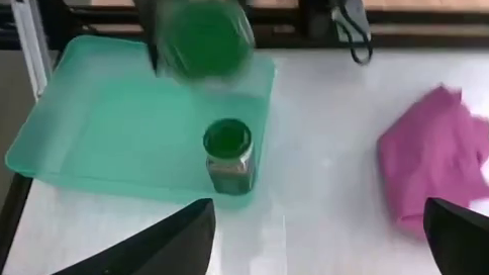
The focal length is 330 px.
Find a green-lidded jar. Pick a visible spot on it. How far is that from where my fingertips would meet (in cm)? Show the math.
Where the fingertips would meet: at (322, 212), depth ~ 10.9 cm
Green-lidded jar: at (228, 135), depth ~ 30.5 cm
Ahead = object depth - fingertip depth = 30.5 - 10.9 = 19.6 cm
Right of the fingertips ~ -6.8 cm
Down from the fingertips ~ -3.7 cm
Distance = sqrt(ahead**2 + right**2 + down**2) = sqrt(19.6**2 + (-6.8)**2 + (-3.7)**2) = 21.1 cm
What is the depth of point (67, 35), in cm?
44.1
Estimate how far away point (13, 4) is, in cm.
38.5
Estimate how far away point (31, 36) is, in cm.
39.2
